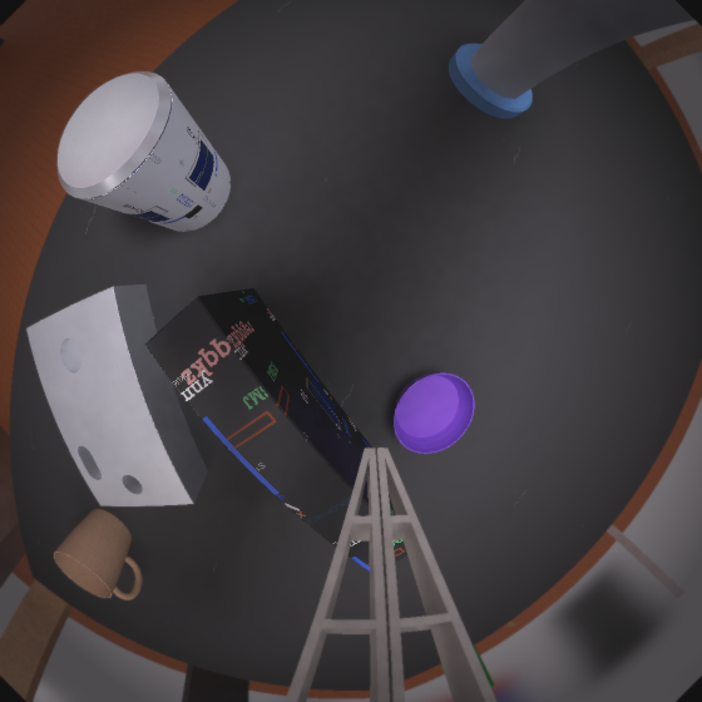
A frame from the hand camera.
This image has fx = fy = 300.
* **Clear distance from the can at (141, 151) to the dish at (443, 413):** 0.196 meters
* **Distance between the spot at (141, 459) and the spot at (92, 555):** 0.166 meters
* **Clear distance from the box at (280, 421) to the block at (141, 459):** 0.062 meters
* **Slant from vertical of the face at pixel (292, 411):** 1 degree
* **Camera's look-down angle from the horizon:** 74 degrees
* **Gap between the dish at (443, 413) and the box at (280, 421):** 0.024 meters
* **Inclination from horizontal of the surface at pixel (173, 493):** 0 degrees
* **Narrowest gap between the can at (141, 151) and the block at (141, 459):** 0.049 meters
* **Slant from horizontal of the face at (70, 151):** 0 degrees
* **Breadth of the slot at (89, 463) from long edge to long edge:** 0.019 meters
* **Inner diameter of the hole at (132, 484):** 0.021 meters
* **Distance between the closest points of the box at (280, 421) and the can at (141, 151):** 0.062 meters
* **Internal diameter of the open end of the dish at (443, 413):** 0.072 meters
